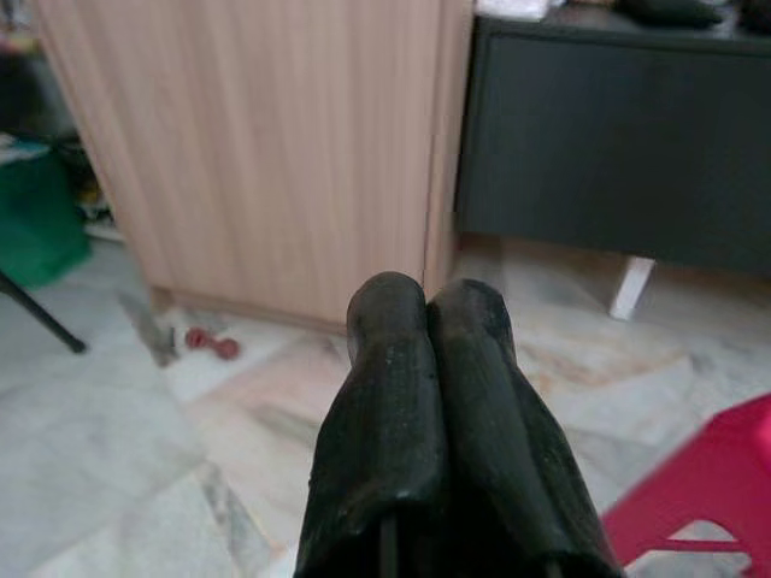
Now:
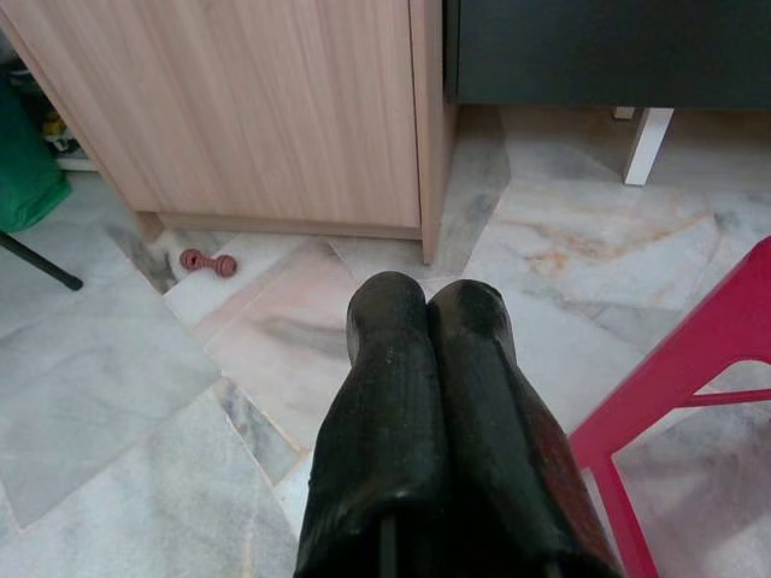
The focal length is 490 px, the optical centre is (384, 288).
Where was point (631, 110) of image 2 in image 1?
[618, 252]
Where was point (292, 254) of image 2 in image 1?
[293, 345]
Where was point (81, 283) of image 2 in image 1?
[84, 348]
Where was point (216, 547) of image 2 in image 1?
out of view
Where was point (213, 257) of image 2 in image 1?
[218, 338]
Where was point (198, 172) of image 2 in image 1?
[219, 261]
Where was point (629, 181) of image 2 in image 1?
[614, 314]
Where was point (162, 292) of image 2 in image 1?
[161, 366]
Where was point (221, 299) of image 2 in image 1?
[218, 381]
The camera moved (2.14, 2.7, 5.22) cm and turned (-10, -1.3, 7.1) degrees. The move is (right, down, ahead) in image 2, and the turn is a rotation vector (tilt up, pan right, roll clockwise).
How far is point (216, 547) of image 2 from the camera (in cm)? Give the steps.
Match in image 1: out of view, so can't triangulate
Depth ≈ 61.9 cm
